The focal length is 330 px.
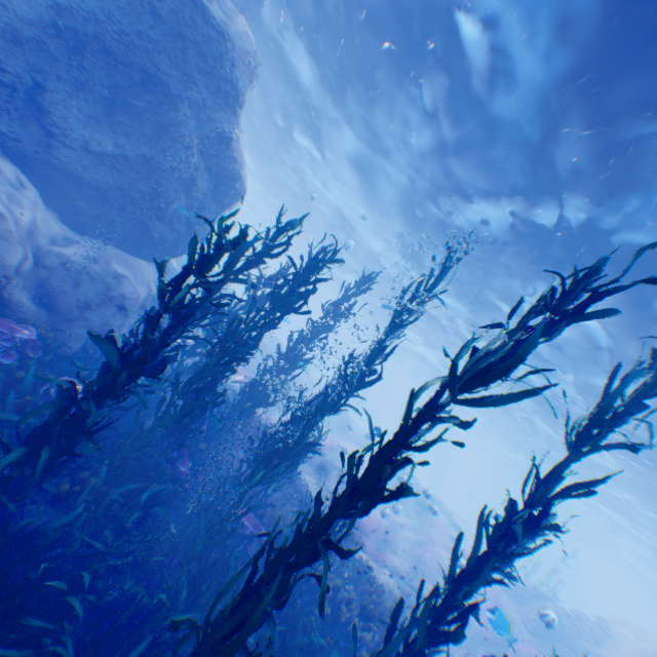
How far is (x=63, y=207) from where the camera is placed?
898 cm

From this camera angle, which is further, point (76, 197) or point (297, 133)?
point (297, 133)

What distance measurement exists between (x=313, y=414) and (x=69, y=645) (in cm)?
427

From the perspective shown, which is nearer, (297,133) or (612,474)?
(612,474)

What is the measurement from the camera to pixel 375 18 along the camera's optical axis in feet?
29.8

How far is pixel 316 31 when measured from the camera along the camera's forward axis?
1105 cm

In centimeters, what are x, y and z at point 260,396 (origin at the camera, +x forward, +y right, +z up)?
(922, -192, -192)

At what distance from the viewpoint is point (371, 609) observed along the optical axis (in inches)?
341

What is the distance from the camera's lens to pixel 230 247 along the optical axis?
438 centimetres

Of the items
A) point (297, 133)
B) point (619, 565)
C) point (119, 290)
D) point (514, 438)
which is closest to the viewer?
point (119, 290)

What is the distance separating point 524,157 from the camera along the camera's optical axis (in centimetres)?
899

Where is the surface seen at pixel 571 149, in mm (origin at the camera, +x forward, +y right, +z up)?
(7906, 5843, 4311)

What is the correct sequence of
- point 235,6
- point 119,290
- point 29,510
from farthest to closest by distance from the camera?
point 235,6 > point 119,290 > point 29,510

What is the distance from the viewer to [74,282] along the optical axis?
7.96 m

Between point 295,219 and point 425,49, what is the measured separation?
262 inches

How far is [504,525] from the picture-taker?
13.4ft

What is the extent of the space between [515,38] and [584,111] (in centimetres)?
214

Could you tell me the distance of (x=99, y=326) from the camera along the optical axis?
840 centimetres

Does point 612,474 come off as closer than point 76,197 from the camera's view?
Yes

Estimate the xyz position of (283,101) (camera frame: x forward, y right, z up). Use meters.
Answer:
(16.20, -2.20, 11.22)

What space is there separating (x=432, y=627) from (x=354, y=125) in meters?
15.3

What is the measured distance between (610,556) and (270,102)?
6969 centimetres

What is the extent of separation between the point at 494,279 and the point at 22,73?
1629 cm
